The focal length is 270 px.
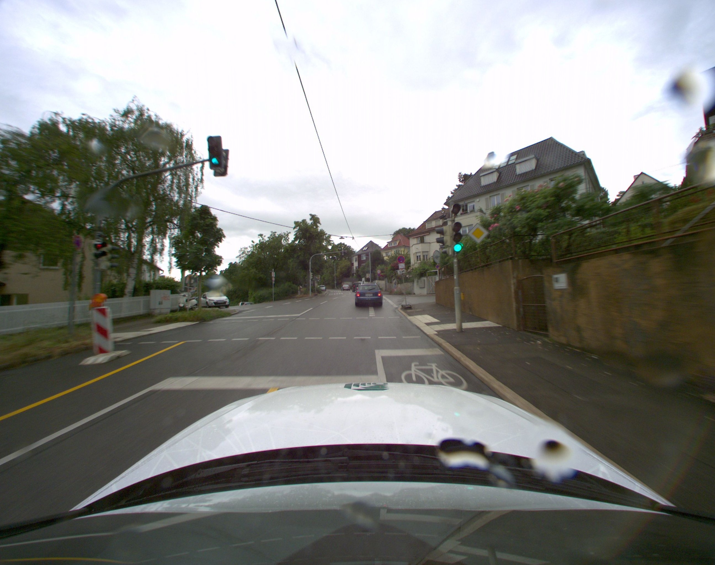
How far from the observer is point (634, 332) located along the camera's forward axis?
13.4 feet

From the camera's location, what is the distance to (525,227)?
311 inches

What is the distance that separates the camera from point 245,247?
236 ft

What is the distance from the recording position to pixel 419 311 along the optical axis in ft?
40.7

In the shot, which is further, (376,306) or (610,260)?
(376,306)

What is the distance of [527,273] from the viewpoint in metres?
7.26

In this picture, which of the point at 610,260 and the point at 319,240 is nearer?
the point at 610,260

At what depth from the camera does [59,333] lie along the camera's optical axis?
7.05 metres

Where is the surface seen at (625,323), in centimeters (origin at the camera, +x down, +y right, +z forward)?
(66, 412, 419)

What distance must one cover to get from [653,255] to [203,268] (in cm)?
1545

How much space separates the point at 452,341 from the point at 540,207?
13.3ft

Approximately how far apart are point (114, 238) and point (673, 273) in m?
19.5

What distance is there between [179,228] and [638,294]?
18535 mm

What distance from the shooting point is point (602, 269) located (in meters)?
4.56

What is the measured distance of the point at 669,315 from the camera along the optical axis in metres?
3.58

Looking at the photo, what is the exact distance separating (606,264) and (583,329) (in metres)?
1.30

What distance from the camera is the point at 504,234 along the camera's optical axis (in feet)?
25.8

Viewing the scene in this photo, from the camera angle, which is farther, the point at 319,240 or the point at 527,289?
the point at 319,240

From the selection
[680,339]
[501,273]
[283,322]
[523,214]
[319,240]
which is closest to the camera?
[680,339]

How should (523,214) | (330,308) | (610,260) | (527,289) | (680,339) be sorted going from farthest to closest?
(330,308)
(527,289)
(523,214)
(610,260)
(680,339)

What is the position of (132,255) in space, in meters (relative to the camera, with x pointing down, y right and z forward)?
(-1.40, -12.62, 14.67)

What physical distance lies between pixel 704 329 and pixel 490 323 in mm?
5043

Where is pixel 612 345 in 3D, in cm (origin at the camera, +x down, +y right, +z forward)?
(104, 412, 441)
